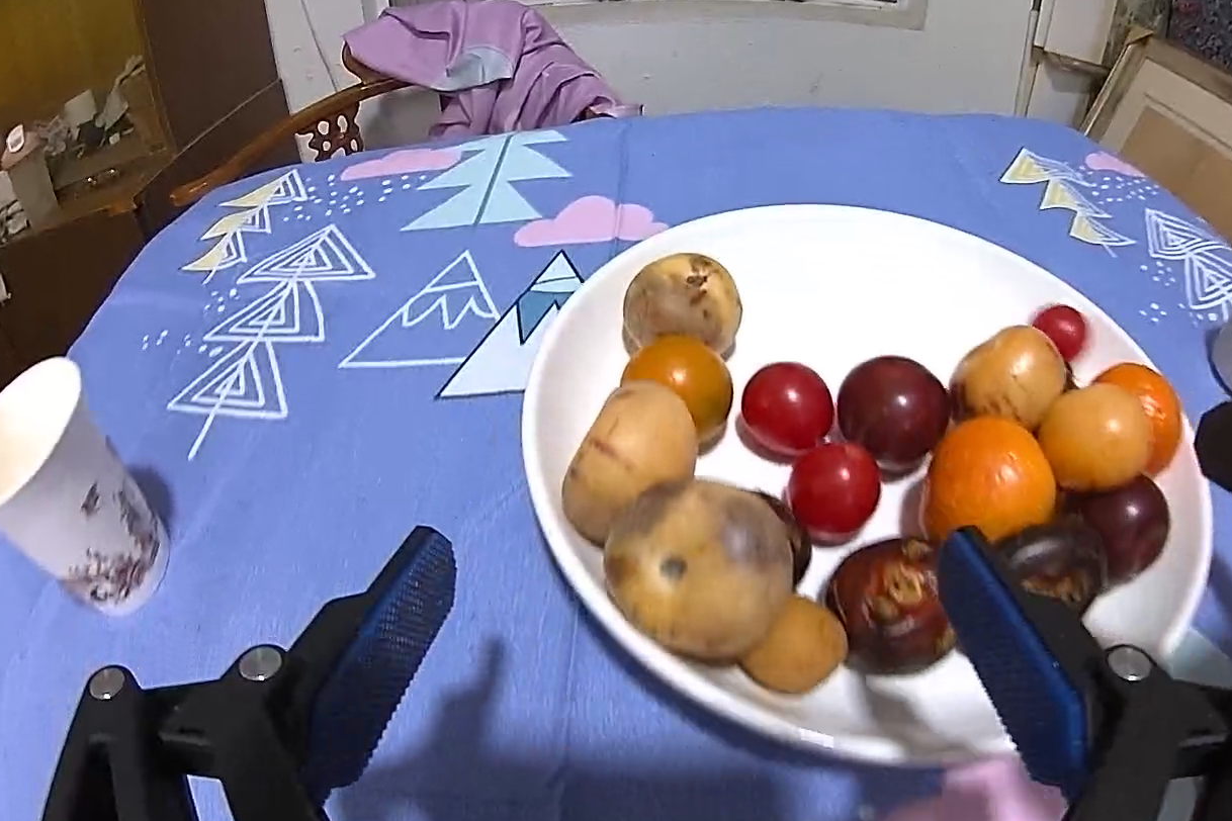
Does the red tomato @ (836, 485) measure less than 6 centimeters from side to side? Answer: yes
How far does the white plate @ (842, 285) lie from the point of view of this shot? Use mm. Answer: 288 millimeters
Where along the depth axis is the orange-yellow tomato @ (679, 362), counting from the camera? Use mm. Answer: 203 millimeters
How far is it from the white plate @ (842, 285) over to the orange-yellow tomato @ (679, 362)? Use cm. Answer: 11.9 centimeters
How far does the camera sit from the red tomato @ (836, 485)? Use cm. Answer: 17.9 centimeters
